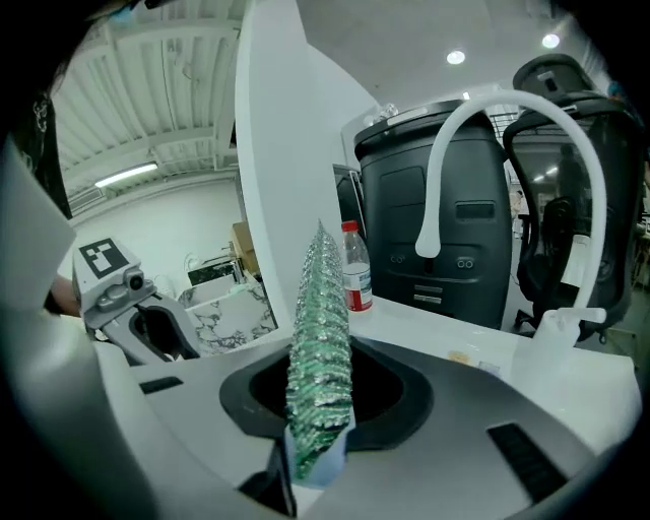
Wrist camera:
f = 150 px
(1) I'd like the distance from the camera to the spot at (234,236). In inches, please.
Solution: 50.9 inches
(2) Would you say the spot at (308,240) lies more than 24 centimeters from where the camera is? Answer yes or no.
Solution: yes
